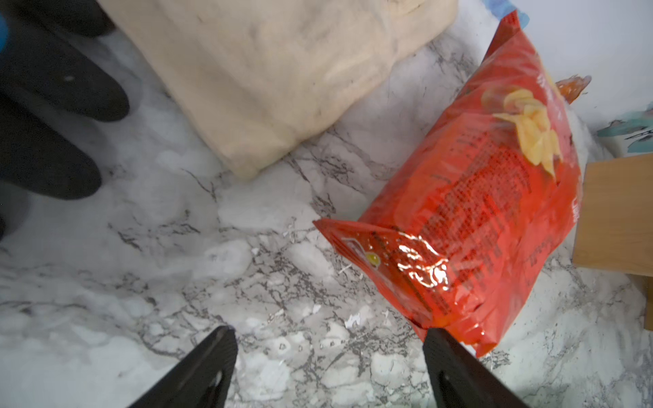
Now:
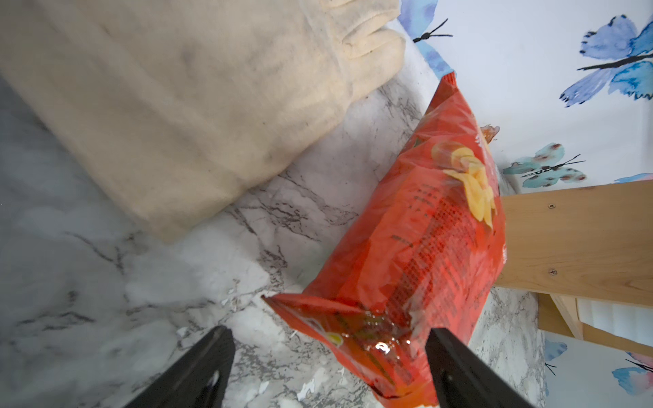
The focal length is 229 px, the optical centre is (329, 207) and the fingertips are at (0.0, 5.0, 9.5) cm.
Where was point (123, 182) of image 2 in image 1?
[214, 132]
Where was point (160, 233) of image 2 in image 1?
[239, 170]
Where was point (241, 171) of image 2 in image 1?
[296, 125]
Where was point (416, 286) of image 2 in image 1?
[452, 218]
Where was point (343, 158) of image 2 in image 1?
[389, 117]
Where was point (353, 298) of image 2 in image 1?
[389, 223]
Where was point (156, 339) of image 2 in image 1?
[238, 253]
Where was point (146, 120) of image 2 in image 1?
[226, 85]
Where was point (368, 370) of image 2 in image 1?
[405, 293]
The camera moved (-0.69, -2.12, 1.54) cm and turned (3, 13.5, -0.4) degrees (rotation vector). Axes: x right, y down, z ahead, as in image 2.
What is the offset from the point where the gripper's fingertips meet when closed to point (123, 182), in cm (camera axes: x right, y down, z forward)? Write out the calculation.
Same point in image 1: (214, 132)
Lens distortion: small, but non-square pixels can throw off triangulation
Estimated depth: about 8.3 cm
Right of the camera = (x - centre x) * depth / focal length = (123 - 329) * 8.3 / 229 = -7.5 cm
Down from the camera = (y - centre y) * depth / focal length = (182 - 207) * 8.3 / 229 = -0.9 cm
Offset = (right, down, depth) - fingertips = (-7.5, -0.9, 8.3) - (0.0, 5.0, 9.5) = (-7.5, -5.9, -1.2) cm
Between the fingers? no
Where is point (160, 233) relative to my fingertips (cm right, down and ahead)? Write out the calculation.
Same point in image 1: (239, 170)
Lens distortion: small, but non-square pixels can throw off triangulation
Estimated depth: about 8.8 cm
Right of the camera = (x - centre x) * depth / focal length = (160 - 329) * 8.8 / 229 = -6.5 cm
Down from the camera = (y - centre y) * depth / focal length = (233 - 207) * 8.8 / 229 = 1.0 cm
Offset = (right, down, depth) - fingertips = (-6.5, 1.0, 8.8) - (0.0, 5.0, 9.5) = (-6.5, -4.0, -0.7) cm
Between the fingers? no
